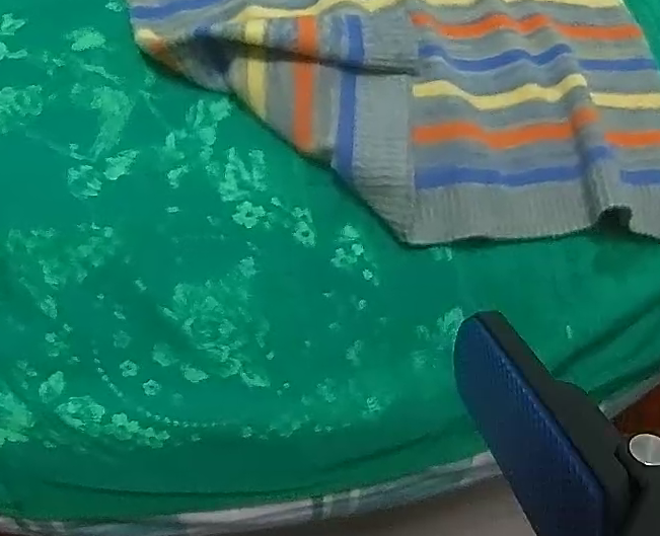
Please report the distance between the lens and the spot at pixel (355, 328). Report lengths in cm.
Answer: I'd estimate 30.4 centimeters.
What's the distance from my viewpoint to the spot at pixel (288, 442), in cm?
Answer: About 30.1 centimeters from the camera.
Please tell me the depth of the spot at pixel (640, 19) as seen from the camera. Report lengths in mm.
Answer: It's 377 millimeters away.
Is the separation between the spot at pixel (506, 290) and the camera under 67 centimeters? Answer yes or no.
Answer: Yes
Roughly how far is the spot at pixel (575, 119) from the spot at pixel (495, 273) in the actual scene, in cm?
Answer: It comes to 10.0 centimeters.
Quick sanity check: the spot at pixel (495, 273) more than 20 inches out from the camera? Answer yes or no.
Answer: No
